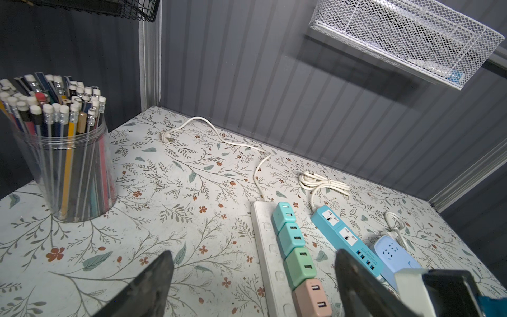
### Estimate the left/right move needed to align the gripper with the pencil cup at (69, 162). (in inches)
9.2 in left or so.

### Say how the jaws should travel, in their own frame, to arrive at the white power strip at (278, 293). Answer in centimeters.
It's 3.9 cm right, 20.0 cm down and 9.2 cm forward in the gripper's frame.

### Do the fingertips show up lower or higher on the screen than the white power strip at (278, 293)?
The fingertips are higher in the photo.

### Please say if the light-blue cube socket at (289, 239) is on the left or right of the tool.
Pretty sure it's right.

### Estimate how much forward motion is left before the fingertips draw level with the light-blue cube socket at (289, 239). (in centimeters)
Estimated 14.4 cm.

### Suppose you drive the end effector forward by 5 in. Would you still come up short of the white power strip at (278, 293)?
nope

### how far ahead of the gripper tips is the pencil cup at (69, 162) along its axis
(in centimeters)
14.2 cm or so.

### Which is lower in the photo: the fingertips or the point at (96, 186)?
The fingertips are lower in the photo.

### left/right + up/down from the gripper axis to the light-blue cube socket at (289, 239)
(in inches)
It's 2.4 in right and 6.1 in down.

